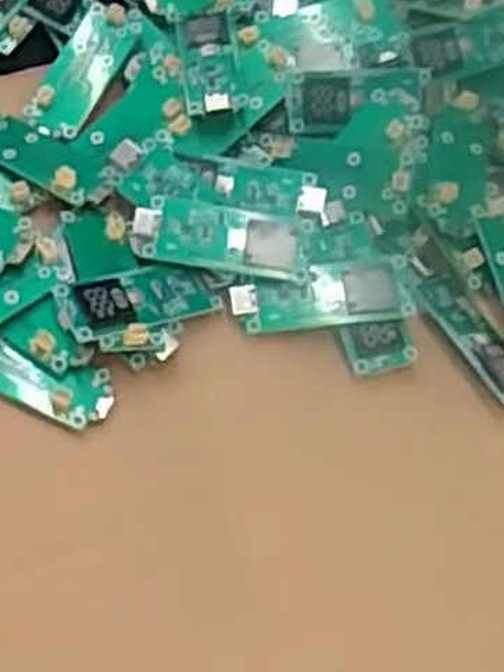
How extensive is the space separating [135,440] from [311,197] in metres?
0.087

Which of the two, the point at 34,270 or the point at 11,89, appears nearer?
the point at 34,270

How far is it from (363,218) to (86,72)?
0.322 ft

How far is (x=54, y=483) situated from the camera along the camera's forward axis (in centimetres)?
28.8

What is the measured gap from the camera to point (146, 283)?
30.8 cm

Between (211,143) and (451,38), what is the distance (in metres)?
0.091

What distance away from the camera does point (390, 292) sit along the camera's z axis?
31.7 centimetres

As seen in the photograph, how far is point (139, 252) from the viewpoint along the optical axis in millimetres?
313

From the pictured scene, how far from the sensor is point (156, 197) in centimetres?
32.0

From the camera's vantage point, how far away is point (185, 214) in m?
0.317

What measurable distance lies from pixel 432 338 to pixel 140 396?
3.42 inches

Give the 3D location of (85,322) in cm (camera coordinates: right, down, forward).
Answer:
(-4.4, -0.3, 29.3)

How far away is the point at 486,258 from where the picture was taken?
1.092ft

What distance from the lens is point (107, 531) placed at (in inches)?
11.34

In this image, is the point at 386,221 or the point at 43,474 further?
the point at 386,221

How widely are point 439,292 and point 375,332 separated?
29mm

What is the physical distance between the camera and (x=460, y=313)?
13.01 inches

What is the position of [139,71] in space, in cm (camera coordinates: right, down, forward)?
(-3.5, -8.3, 33.7)

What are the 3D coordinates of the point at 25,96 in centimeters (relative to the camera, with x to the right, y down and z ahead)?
(-7.1, -7.5, 33.5)

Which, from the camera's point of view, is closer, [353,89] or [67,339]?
[67,339]
